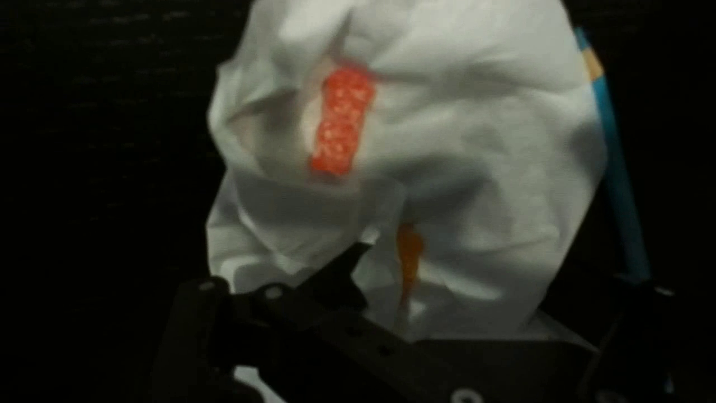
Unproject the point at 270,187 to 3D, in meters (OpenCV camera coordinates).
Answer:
(-0.026, -0.005, 0.119)

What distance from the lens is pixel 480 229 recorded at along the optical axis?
0.126 metres

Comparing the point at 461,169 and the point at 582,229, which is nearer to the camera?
the point at 461,169

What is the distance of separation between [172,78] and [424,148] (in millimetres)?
73

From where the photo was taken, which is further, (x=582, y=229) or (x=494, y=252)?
(x=582, y=229)

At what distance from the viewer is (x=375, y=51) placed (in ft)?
0.354

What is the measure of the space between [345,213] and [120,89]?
7.2 centimetres

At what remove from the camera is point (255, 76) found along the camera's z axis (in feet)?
0.355

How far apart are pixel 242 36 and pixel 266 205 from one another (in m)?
0.047

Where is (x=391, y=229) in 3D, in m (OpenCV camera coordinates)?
(0.010, 0.008, 0.126)

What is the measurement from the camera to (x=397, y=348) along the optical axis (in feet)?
0.277

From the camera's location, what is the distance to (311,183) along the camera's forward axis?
12.1 cm

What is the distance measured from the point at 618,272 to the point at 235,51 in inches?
6.14

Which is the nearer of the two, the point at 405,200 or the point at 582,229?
the point at 405,200

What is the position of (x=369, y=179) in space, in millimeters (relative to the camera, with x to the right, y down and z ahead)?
(3, -7, 122)

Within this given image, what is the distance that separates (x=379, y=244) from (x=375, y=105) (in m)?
0.042

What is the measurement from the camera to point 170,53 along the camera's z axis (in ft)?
0.362

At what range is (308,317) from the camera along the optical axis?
10.3 centimetres

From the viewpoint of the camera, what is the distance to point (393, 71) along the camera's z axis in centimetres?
11.0

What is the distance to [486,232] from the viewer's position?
126mm

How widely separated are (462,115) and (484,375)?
0.231 feet
